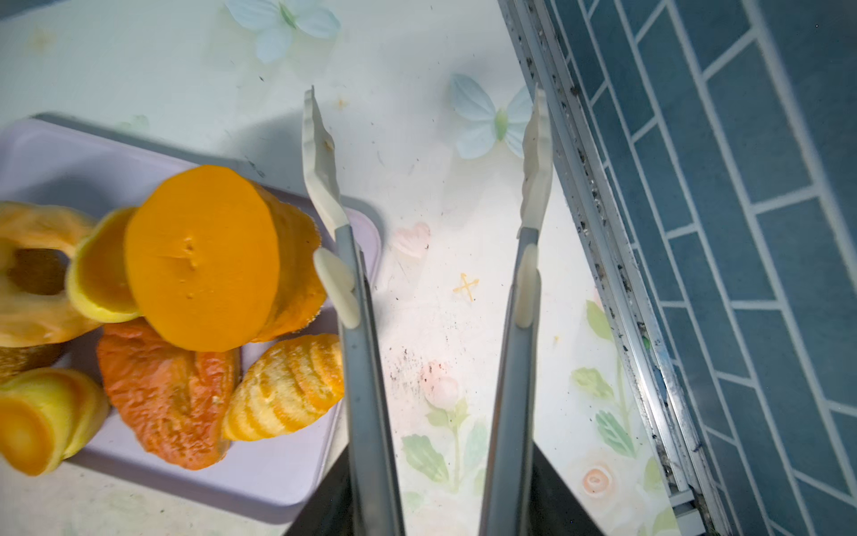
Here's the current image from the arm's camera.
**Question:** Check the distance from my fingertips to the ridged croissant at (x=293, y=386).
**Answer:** 6.8 in

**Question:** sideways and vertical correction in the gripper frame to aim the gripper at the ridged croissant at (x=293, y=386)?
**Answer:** 4.2 in to the left, 3.2 in down

